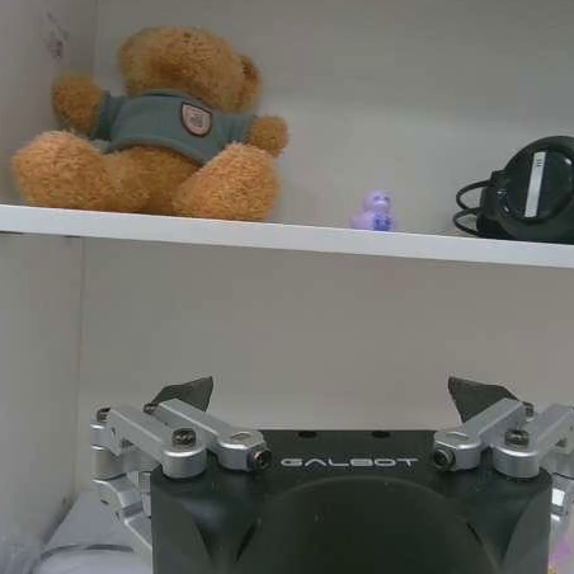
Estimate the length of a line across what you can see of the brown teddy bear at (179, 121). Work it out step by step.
True size: about 22.1 cm
Opposite edges: (55, 113), (286, 129)
Apparent size = sqrt((286 - 55)^2 + (129 - 113)^2) = 232 px
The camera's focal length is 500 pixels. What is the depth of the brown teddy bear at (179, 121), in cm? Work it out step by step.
Distance = focal length * true size / apparent size = 500 * 22.1 / 232 = 47.6 cm
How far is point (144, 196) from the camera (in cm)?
44.3
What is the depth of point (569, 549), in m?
0.572
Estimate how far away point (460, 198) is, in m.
0.603
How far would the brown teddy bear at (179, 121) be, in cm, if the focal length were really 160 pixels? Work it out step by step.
Distance = focal length * true size / apparent size = 160 * 22.1 / 232 = 15.2 cm
